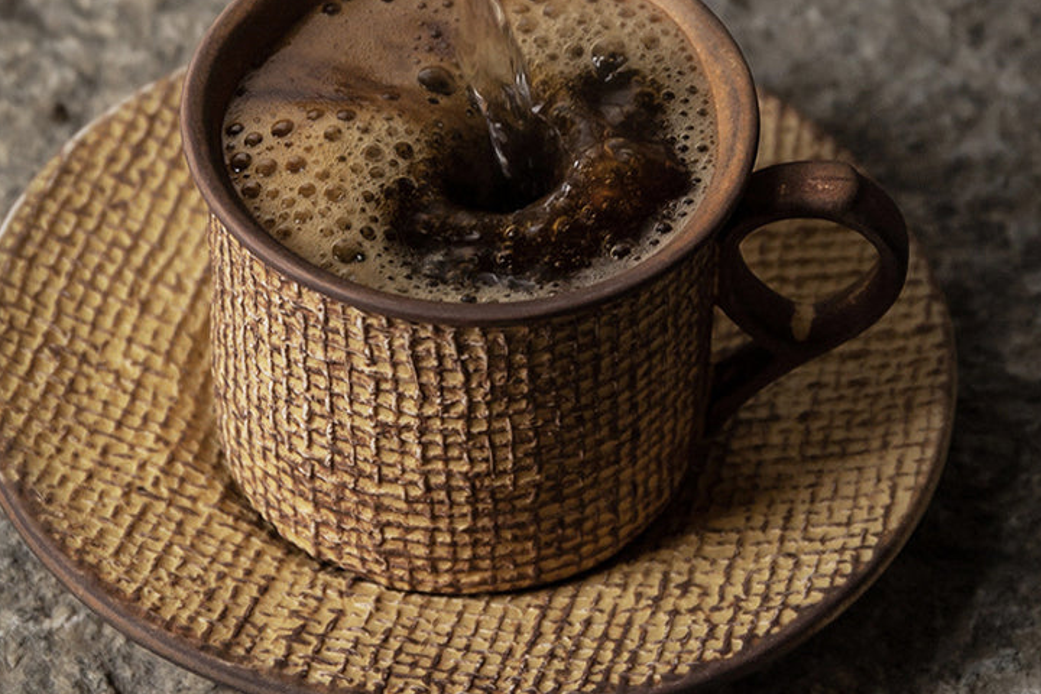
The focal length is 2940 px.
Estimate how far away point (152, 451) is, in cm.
43.2
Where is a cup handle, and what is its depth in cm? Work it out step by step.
Position in the image: (782, 314)
Edge pixels: (713, 430), (858, 172)
Span in the image = √((858 − 713)² + (430 − 172)²) = 296 px
Physical span ≈ 4.1 cm
Depth = focal length × physical span / span in the image = 2940 × 4.1 / 296 = 40.7 cm
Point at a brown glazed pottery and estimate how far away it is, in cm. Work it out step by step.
Position in the image: (522, 373)
Edge pixels: (216, 391), (904, 234)
Span in the image = √((904 − 216)² + (391 − 234)²) = 706 px
Physical span ≈ 9.7 cm
Depth = focal length × physical span / span in the image = 2940 × 9.7 / 706 = 40.4 cm
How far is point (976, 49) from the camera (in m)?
0.537
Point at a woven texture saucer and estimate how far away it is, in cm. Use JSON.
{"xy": [356, 639], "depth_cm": 40.6}
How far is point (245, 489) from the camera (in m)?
0.428
